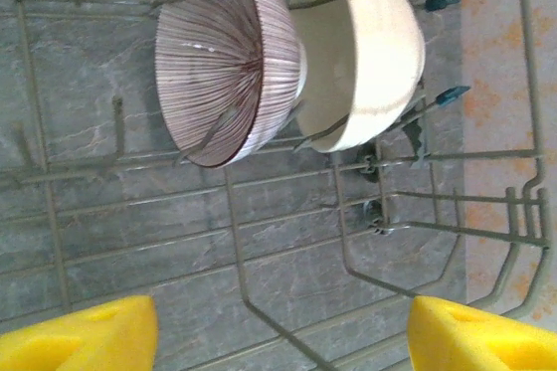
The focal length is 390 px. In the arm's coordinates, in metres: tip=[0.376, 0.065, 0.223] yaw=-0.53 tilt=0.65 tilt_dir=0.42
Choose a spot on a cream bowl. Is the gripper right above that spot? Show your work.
Cream bowl: at (362, 49)
Spot straight below the gripper: (167, 234)
Offset right in the image ≈ 0.072 m
Offset up in the image ≈ 0.100 m
Image right, in the arm's axes = (cos(yaw), sin(yaw)) = (cos(-0.53), sin(-0.53)) = (0.863, -0.506)
Image up, in the arm's axes = (-sin(yaw), cos(yaw)) = (0.506, 0.863)
Move = offset right × image right + offset up × image up = 0.072 × (0.863, -0.506) + 0.100 × (0.506, 0.863) = (0.113, 0.050) m
Goal = tip + move = (0.376, 0.065) + (0.113, 0.050) = (0.489, 0.115) m
Length of the move = √(0.113² + 0.050²) = 0.124 m
Lined up (within 0.02 m)? 0.124 ≥ 0.02, so no
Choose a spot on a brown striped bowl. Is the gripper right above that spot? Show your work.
Brown striped bowl: at (222, 59)
Spot straight below the gripper: (167, 234)
Offset right in the image ≈ 0.024 m
Offset up in the image ≈ 0.115 m
Image right, in the arm's axes = (cos(yaw), sin(yaw)) = (cos(-0.53), sin(-0.53)) = (0.863, -0.506)
Image up, in the arm's axes = (-sin(yaw), cos(yaw)) = (0.506, 0.863)
Move = offset right × image right + offset up × image up = 0.024 × (0.863, -0.506) + 0.115 × (0.506, 0.863) = (0.079, 0.087) m
Goal = tip + move = (0.376, 0.065) + (0.079, 0.087) = (0.455, 0.152) m
Length of the move = √(0.079² + 0.087²) = 0.118 m
Lined up (within 0.02 m)? 0.118 ≥ 0.02, so no
